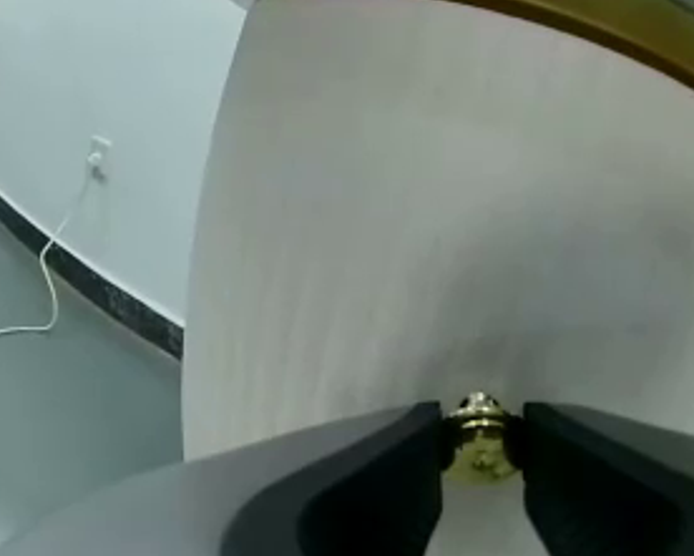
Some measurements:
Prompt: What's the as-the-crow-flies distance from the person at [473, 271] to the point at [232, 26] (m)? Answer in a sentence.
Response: The camera can't see the person from here.

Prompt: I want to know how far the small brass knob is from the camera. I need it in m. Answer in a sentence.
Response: The scene depth at the small brass knob is 0.103 meters.

